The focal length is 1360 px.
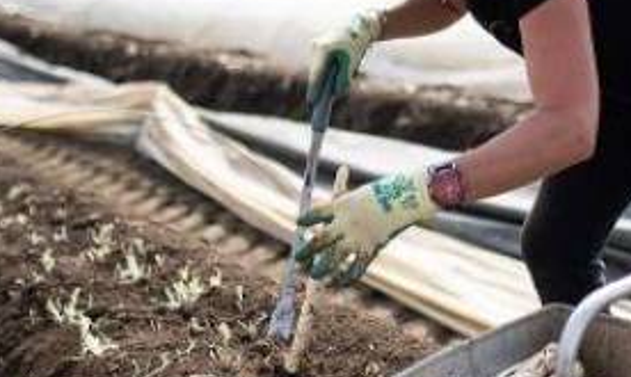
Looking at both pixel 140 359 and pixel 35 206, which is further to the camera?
pixel 35 206

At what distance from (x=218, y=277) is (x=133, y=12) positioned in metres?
8.59

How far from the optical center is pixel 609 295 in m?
2.04

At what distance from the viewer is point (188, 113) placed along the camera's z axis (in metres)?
7.09

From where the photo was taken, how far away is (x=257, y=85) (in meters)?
9.10

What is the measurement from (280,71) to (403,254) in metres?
4.41

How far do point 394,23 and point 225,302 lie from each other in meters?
1.27

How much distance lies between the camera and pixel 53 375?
386cm

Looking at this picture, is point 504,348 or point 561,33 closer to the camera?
point 561,33

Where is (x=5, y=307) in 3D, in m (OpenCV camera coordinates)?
(-0.96, 0.37, 4.40)

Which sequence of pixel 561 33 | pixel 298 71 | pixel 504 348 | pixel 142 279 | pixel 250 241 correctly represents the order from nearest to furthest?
1. pixel 561 33
2. pixel 504 348
3. pixel 142 279
4. pixel 250 241
5. pixel 298 71

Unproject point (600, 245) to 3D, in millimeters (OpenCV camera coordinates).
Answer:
(618, 126, 2918)

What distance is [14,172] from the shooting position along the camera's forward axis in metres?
6.50

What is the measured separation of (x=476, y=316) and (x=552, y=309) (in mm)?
1511

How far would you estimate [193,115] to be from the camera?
23.2 feet

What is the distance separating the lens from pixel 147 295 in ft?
14.3

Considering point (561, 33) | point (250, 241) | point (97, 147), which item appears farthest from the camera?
point (97, 147)

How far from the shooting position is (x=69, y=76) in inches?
415

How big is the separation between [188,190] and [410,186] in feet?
13.0

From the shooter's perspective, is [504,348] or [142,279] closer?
[504,348]

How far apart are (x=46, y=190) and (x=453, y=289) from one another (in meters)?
2.18

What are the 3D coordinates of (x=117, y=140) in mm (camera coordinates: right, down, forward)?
(-1033, -256, 7306)

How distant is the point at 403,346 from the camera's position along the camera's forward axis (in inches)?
143
